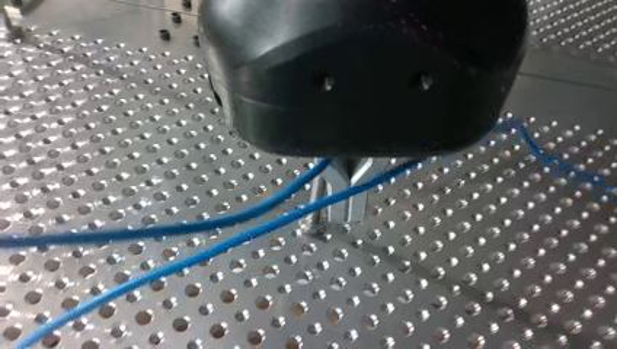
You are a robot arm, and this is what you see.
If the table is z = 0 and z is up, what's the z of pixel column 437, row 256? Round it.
Pixel column 437, row 256 is 0cm above the table.
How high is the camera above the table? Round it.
The camera is 24cm above the table.
